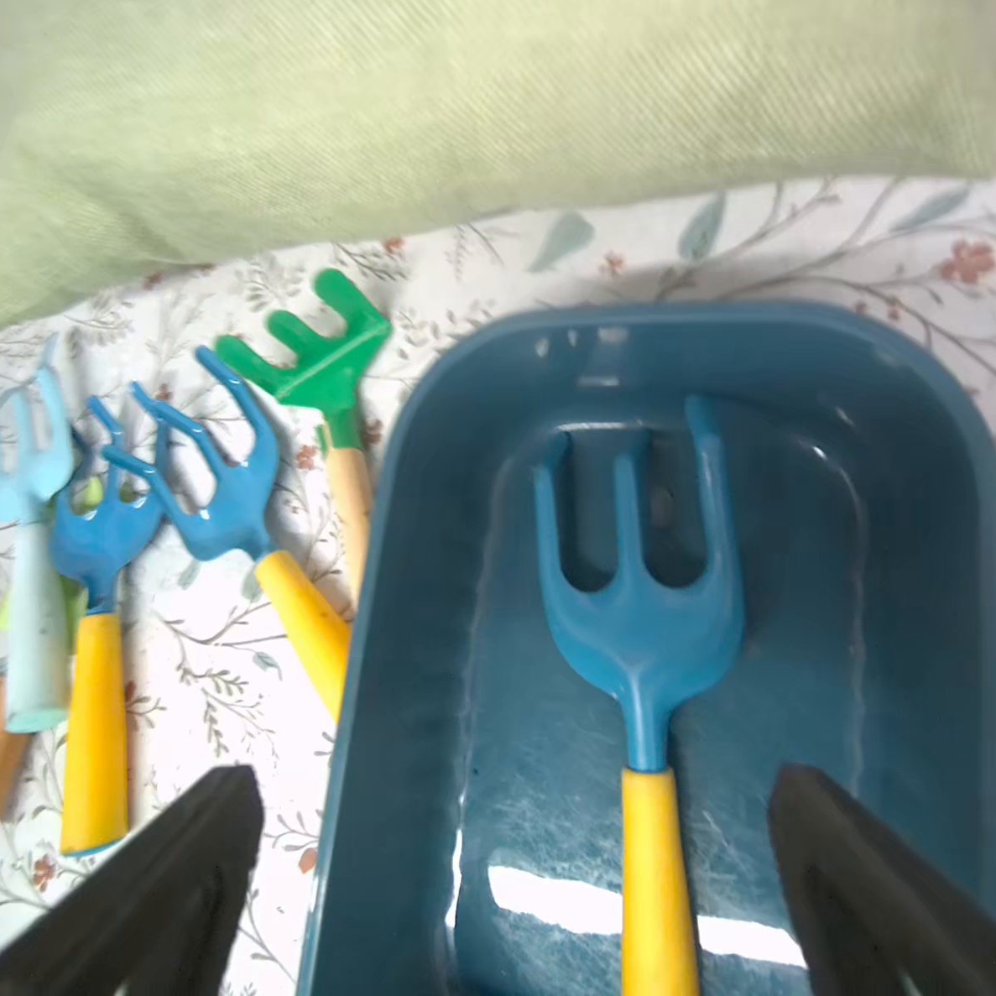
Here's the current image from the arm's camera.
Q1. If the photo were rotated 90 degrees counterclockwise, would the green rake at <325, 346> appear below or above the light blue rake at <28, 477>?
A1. above

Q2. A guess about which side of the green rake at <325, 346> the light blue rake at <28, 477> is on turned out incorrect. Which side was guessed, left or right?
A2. right

